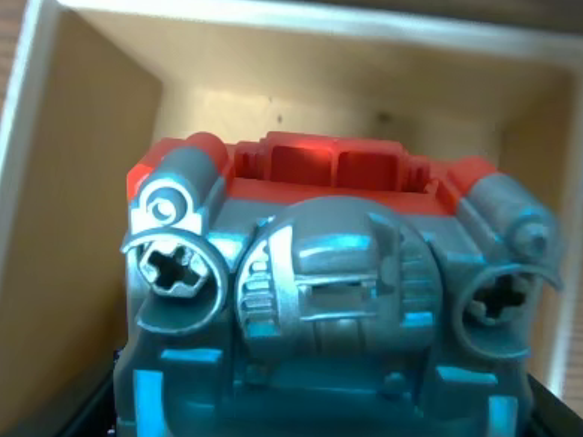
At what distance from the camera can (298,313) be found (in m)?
0.06

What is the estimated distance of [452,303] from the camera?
0.206ft

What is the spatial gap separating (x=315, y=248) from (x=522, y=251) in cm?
2.6

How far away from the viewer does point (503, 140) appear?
0.23 metres

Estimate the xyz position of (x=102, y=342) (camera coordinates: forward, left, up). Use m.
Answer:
(0.242, 0.094, -0.061)

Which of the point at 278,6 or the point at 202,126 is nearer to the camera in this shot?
the point at 278,6

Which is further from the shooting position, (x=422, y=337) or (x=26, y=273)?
(x=26, y=273)

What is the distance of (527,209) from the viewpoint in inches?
2.44

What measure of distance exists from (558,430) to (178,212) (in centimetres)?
5.6

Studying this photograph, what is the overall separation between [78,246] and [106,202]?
0.03 meters

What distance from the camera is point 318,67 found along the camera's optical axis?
0.638ft

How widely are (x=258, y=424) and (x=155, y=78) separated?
22.2 centimetres

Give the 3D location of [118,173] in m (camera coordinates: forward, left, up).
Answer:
(0.236, 0.084, 0.022)

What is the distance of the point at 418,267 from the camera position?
6.2 centimetres

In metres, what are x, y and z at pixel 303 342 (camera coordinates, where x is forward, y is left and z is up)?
(0.064, -0.002, -0.016)

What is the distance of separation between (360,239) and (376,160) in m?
0.04

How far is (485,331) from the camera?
63mm

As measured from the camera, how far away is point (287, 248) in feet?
0.20

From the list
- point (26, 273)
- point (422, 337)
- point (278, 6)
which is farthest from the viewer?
point (26, 273)

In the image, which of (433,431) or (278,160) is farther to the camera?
(278,160)

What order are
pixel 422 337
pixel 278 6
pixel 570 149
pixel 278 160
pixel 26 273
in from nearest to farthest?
1. pixel 422 337
2. pixel 278 160
3. pixel 570 149
4. pixel 278 6
5. pixel 26 273

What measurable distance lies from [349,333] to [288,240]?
0.01m

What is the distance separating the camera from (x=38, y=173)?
0.18 meters
